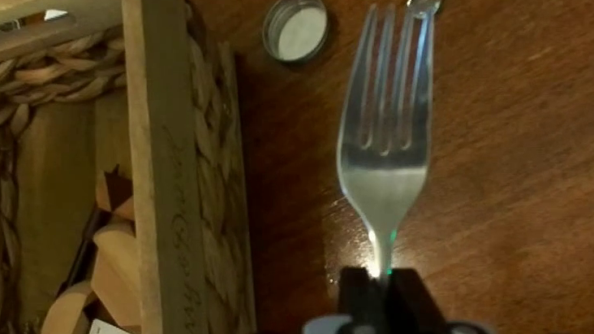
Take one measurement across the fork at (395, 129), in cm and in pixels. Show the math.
Physical size ≈ 2.7 cm
Endpoints: (339, 125), (431, 132)
Size in the image = √((431 - 339)² + (132 - 125)²) = 92 px
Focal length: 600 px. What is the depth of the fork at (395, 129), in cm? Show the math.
Distance = focal length · physical size / size in the image = 600 · 2.7 / 92 = 17.6 cm
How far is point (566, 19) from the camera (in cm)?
30.4
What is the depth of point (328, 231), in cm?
35.3
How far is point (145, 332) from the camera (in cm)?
26.0
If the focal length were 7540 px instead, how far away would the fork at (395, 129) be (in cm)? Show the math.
Distance = focal length · physical size / size in the image = 7540 · 2.7 / 92 = 221.3 cm
